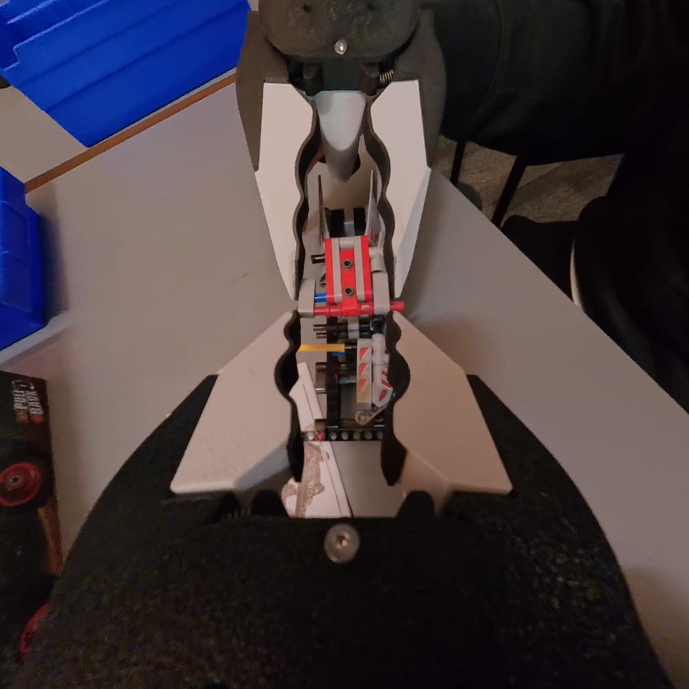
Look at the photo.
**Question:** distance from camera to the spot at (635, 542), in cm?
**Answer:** Estimated at 16.6 centimeters.

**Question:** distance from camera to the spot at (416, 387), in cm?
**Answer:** Estimated at 8.9 centimeters.

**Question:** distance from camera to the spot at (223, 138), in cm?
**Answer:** Estimated at 35.9 centimeters.

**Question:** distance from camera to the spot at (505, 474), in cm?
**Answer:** Estimated at 6.5 centimeters.

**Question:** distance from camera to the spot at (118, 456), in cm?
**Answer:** Estimated at 23.9 centimeters.

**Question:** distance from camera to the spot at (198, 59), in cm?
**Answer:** Estimated at 38.5 centimeters.

